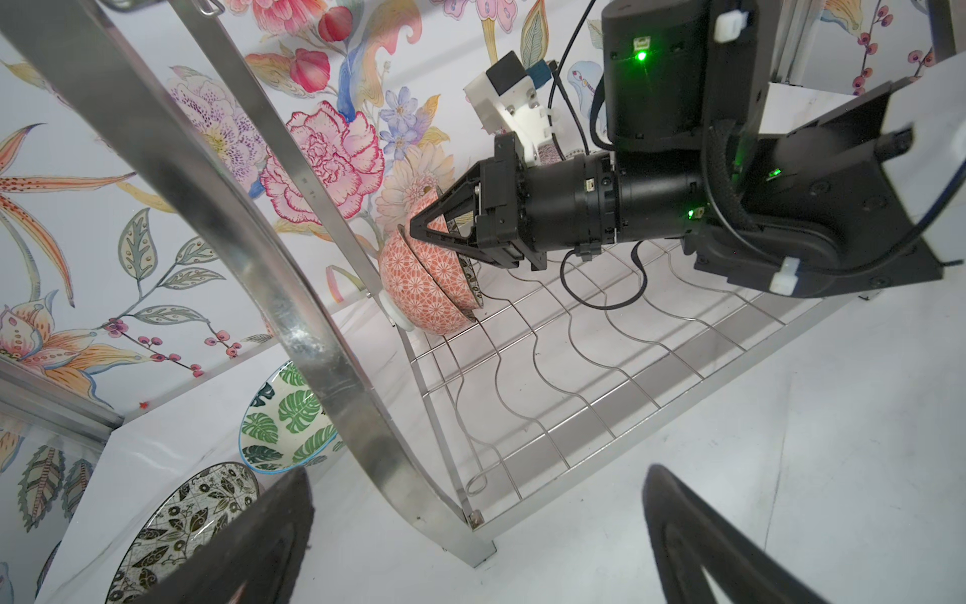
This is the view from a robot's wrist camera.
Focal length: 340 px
Are the gripper's fingertips right or left of the green leaf bowl located at (285, 419) from this viewpoint? right
If the black-white floral bowl located at (182, 517) marks the destination, how far should the green leaf bowl located at (285, 419) travel left/right, up/down and forward/back as the camera sees it? I need it in cm. 5.6 to the left, then 5.9 down, then 5.9 back
